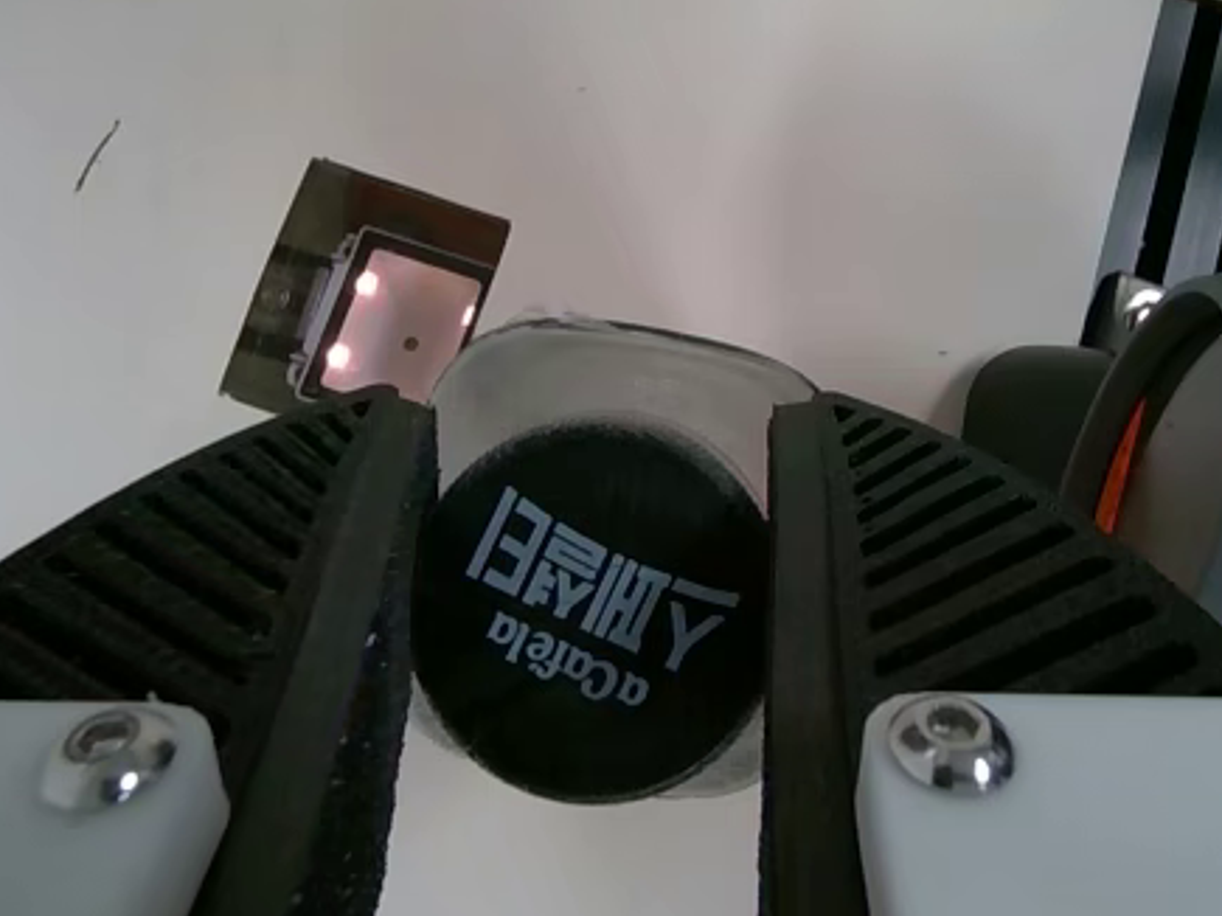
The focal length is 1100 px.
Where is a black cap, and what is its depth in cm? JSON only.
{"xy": [588, 588], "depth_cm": 11.3}
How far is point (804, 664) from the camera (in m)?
0.09
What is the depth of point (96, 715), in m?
0.07
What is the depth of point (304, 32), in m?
0.31
